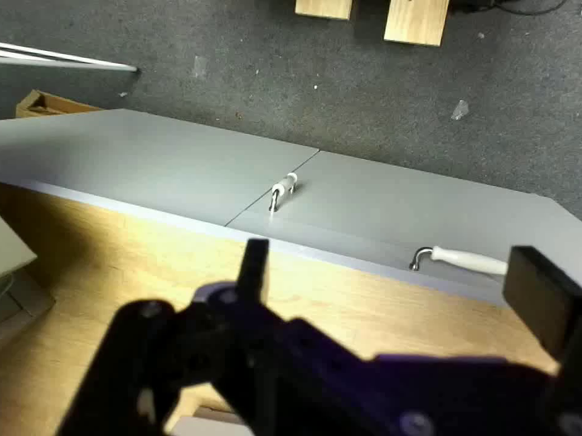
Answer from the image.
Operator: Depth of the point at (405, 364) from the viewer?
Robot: 9.6 centimetres
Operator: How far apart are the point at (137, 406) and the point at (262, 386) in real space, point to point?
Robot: 2.7 centimetres
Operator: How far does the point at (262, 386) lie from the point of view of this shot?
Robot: 9.7 centimetres
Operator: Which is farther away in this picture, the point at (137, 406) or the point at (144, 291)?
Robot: The point at (144, 291)
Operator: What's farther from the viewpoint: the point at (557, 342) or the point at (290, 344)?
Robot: The point at (557, 342)
